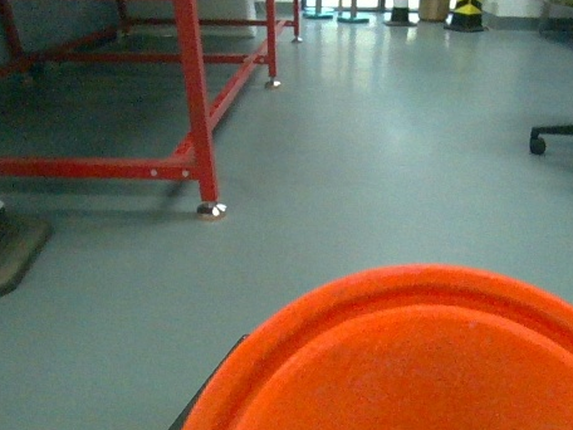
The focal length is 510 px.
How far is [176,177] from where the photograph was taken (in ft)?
4.354

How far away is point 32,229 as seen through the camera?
1.269 meters

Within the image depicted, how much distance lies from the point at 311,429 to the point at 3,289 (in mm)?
1146

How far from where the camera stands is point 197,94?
1211 mm

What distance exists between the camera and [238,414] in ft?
0.338

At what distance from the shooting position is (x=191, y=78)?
1193mm

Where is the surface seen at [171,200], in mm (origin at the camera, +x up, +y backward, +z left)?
(40, -1473, 325)

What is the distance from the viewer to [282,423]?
0.103 metres

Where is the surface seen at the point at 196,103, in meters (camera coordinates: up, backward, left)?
(0.260, -1.222, 0.209)

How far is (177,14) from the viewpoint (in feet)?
3.695

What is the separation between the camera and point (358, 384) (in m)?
0.105

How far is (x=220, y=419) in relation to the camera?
0.103m

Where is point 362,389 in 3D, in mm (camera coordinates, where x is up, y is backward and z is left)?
(-37, -105, -16)
